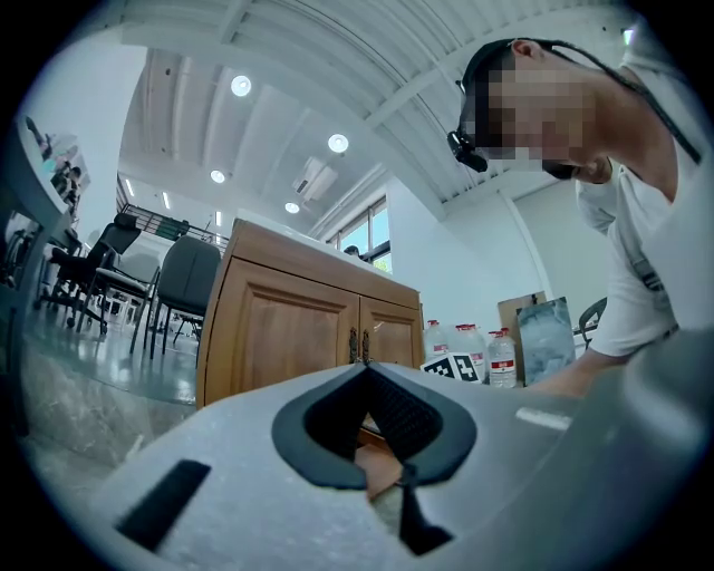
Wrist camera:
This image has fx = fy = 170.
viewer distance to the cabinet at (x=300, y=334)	0.29 metres
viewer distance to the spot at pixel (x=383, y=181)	4.47 metres
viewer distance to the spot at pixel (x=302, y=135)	3.90 metres
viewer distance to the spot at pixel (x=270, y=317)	0.26 metres
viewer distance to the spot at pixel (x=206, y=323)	0.18 metres
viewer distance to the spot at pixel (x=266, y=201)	6.33 metres
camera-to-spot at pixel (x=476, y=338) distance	1.34 metres
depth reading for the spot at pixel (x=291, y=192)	5.89 metres
